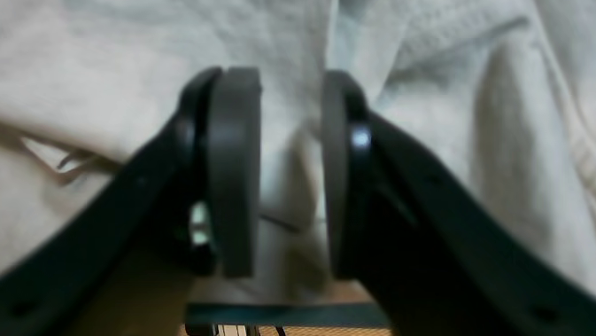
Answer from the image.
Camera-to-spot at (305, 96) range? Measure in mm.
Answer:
136
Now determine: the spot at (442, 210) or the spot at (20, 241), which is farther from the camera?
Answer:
spot at (20, 241)
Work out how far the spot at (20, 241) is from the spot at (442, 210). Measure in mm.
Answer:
174
